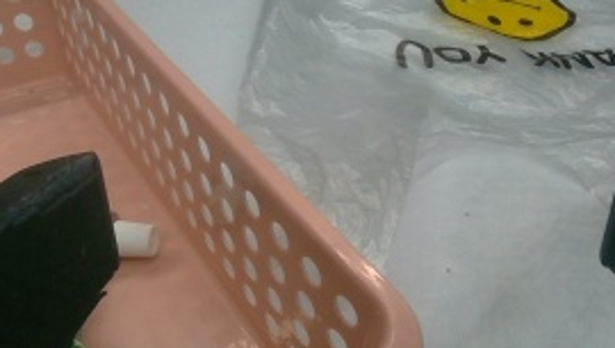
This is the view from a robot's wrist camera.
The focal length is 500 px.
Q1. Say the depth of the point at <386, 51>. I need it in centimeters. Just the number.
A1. 35.3

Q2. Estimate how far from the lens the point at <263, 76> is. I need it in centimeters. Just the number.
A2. 32.5

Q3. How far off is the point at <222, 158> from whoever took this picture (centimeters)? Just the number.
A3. 15.8

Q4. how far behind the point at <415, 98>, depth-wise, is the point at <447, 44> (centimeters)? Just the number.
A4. 5.3

